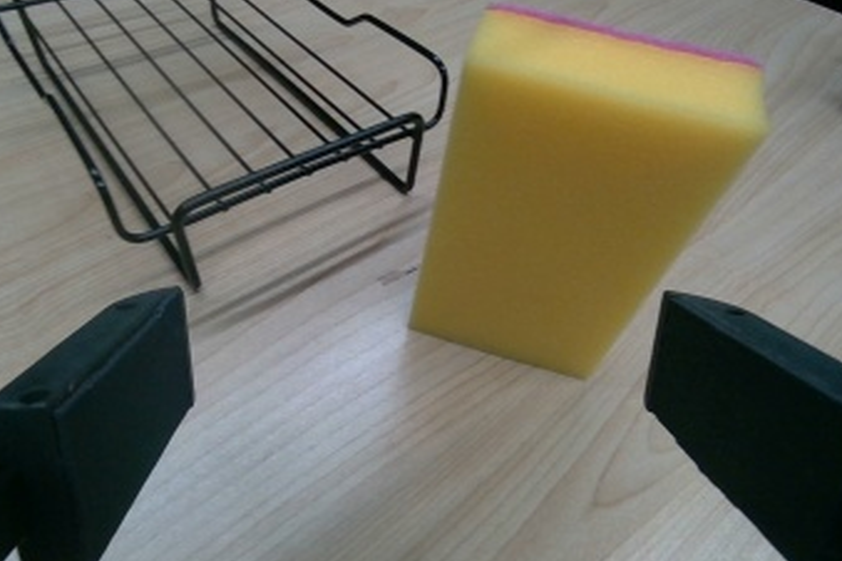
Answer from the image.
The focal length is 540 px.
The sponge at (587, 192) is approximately 6.7 cm in width.
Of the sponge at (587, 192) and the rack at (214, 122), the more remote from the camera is the rack.
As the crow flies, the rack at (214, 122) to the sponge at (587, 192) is 20.4 cm.
